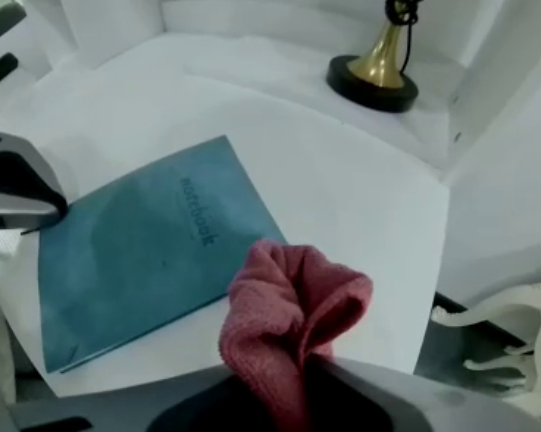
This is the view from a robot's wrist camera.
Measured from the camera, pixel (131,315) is 14cm away.
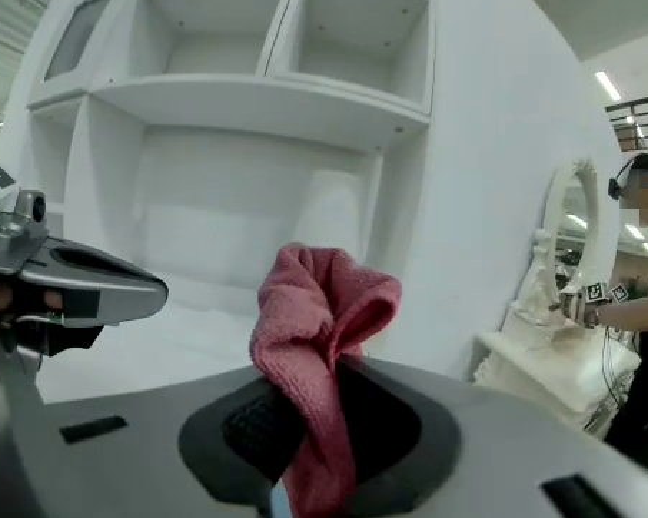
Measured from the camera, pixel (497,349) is 59cm away.
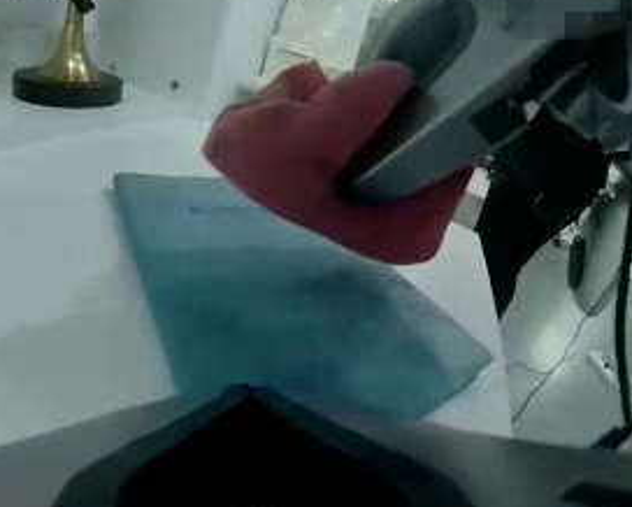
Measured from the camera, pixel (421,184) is 14cm away.
